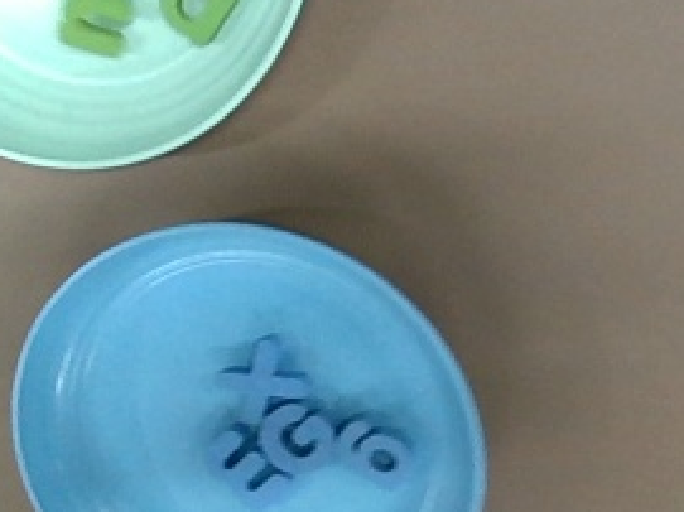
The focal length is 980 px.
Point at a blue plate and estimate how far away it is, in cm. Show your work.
Location: (251, 437)
Endpoints: (16, 442), (483, 442)
Apparent span = 483 - 16 = 467 px
Physical span ~ 19.8 cm
Depth = focal length * physical span / apparent span = 980 * 19.8 / 467 = 41.6 cm
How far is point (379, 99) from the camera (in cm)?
37.6
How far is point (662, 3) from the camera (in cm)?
35.3
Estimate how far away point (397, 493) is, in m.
0.418
